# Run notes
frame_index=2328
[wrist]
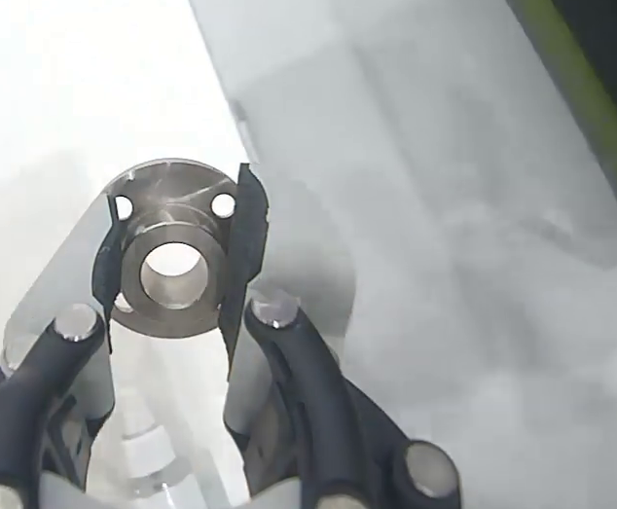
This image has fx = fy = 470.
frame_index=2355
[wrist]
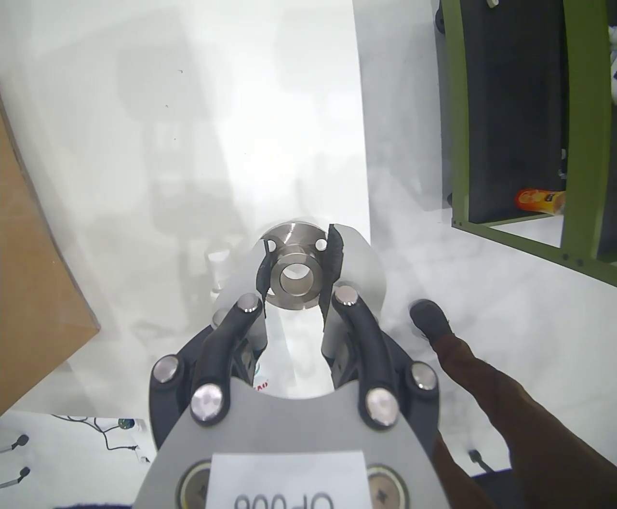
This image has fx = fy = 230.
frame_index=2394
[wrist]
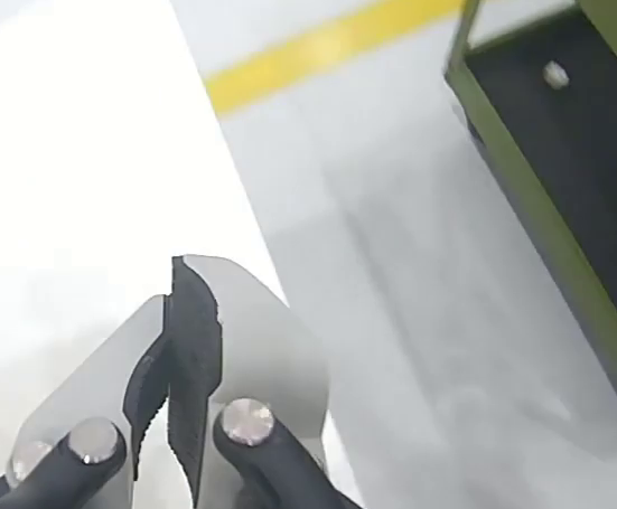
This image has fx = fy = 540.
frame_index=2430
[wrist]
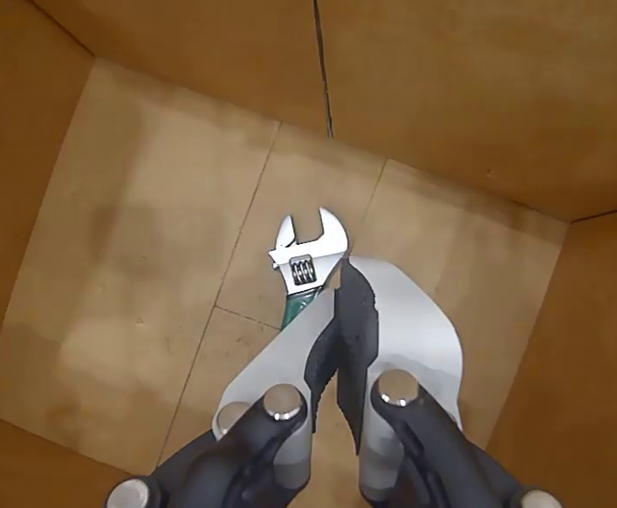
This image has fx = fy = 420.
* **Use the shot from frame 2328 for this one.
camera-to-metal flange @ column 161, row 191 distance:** 4.9 inches
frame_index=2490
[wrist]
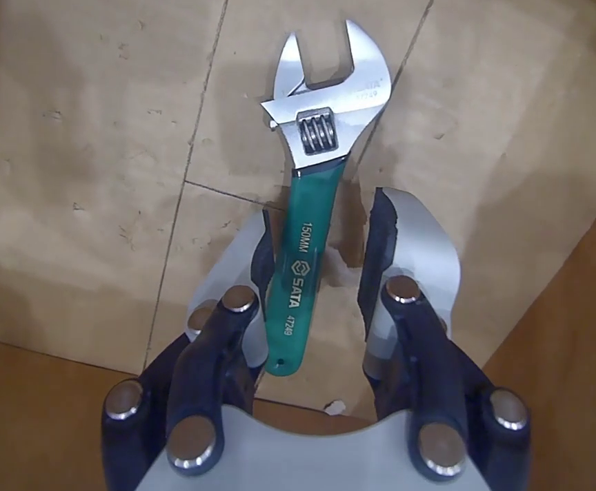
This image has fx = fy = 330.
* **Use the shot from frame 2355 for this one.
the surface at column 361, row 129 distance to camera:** 5.8 inches
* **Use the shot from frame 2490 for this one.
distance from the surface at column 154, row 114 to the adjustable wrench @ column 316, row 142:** 2.3 inches
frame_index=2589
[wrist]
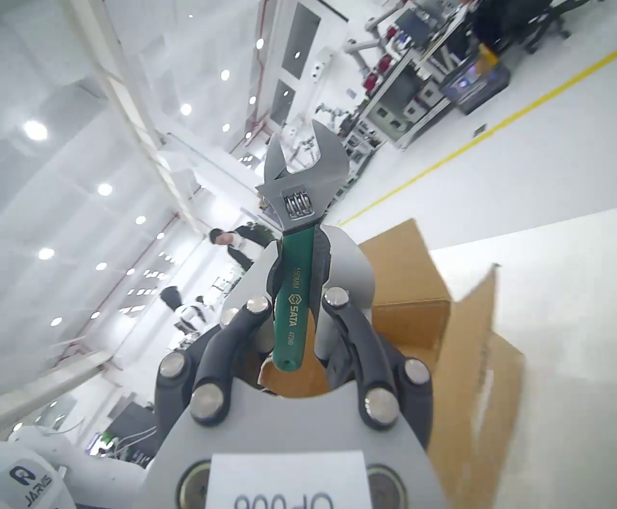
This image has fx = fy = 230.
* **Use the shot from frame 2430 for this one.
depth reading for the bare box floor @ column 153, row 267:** 9.7 inches
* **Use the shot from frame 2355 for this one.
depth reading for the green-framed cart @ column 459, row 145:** 22.9 inches
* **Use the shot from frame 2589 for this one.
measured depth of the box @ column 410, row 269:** 11.9 inches
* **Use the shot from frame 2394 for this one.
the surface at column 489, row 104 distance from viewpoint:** 33.9 inches
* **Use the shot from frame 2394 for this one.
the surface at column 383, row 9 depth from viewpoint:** 43.0 inches
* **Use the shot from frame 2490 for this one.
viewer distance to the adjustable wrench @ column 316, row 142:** 4.5 inches
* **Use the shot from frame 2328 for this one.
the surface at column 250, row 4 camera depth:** 33.9 inches
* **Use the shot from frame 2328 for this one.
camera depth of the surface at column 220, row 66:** 34.3 inches
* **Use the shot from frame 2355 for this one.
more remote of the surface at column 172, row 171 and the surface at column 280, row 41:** the surface at column 172, row 171
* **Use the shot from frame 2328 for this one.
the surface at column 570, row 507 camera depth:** 33.1 inches
